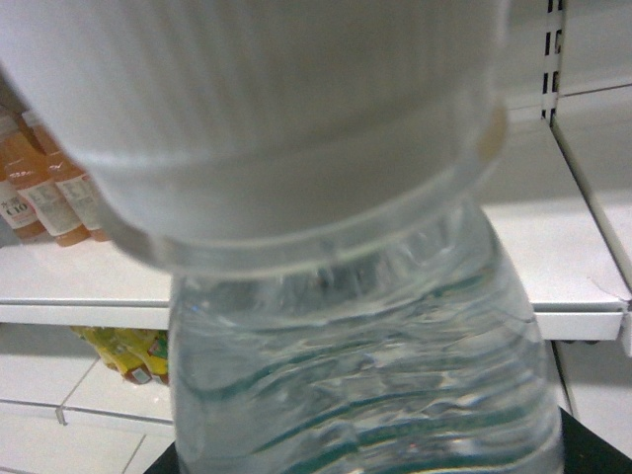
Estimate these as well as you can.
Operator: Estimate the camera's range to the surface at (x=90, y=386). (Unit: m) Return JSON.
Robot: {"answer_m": 0.808}
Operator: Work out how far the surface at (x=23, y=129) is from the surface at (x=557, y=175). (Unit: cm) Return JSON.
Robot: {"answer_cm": 74.9}
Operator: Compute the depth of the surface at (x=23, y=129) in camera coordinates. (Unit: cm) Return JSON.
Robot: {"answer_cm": 59.6}
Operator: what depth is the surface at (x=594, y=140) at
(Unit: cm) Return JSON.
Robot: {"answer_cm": 49.2}
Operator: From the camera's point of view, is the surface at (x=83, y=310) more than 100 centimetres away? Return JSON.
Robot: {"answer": false}
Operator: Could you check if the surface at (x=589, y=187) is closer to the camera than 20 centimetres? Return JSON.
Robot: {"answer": false}
